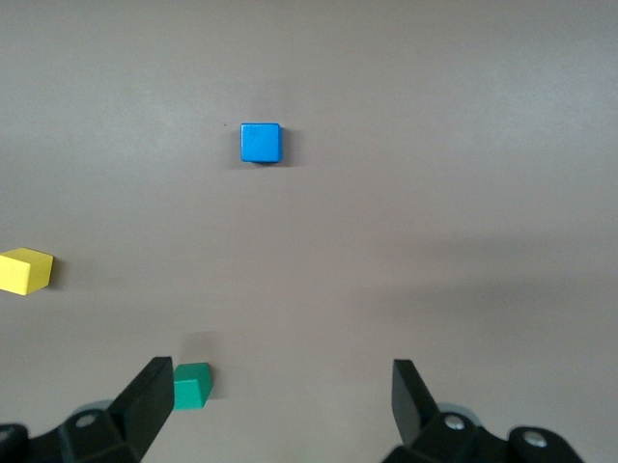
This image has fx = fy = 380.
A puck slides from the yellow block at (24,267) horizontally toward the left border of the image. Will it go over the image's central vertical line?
no
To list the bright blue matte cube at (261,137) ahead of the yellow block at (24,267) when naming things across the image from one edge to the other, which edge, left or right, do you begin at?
right
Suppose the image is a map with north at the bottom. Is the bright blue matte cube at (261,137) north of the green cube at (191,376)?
no
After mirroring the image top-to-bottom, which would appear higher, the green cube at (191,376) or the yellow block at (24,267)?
the green cube
